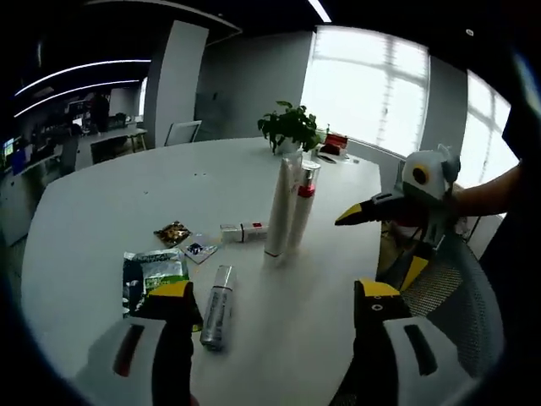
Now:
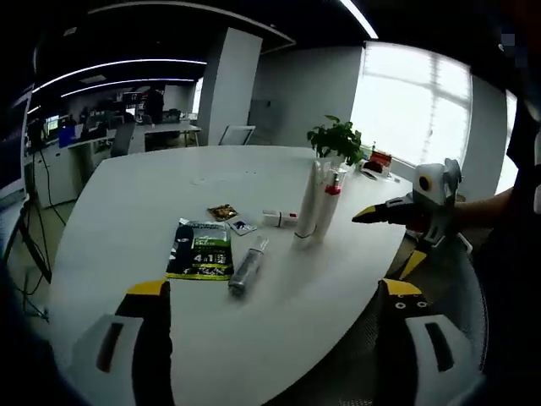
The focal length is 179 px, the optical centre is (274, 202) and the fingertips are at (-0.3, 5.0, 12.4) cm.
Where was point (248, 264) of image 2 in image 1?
[217, 309]
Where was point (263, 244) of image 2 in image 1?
[228, 275]
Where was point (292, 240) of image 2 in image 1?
[263, 260]
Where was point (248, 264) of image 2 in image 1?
[217, 310]
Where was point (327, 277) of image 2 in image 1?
[314, 300]
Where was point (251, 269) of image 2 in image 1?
[222, 316]
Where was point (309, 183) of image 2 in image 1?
[279, 188]
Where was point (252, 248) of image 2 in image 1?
[216, 285]
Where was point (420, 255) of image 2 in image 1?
[421, 261]
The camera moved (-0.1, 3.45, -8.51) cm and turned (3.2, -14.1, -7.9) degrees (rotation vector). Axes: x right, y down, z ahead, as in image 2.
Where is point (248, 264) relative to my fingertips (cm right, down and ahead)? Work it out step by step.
In image 1: (217, 309)
Lens distortion: too large to triangulate
Estimated depth ~ 26.8 cm
Right of the camera ~ -4.1 cm
Down from the camera ~ 9.7 cm
Offset = (right, down, depth) - fingertips = (-4.1, 9.7, 26.8) - (-0.3, 5.0, 12.4) = (-3.8, 4.7, 14.4) cm
Would the fingertips close on that exact spot? no
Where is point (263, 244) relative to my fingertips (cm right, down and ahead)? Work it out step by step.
In image 1: (228, 275)
Lens distortion: too large to triangulate
Estimated depth ~ 31.9 cm
Right of the camera = (x - centre x) * depth / focal length = (263 - 274) * 31.9 / 179 = -2.0 cm
Down from the camera = (y - centre y) * depth / focal length = (244 - 202) * 31.9 / 179 = 7.5 cm
Offset = (right, down, depth) - fingertips = (-2.0, 7.5, 31.9) - (-0.3, 5.0, 12.4) = (-1.7, 2.5, 19.5) cm
Would the fingertips close on that exact spot? no
